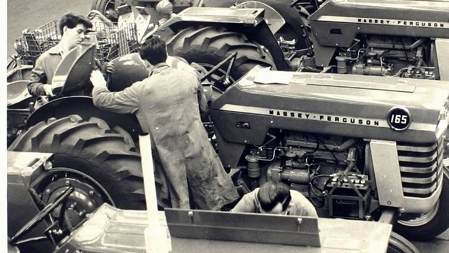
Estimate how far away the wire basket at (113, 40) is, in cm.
571.5
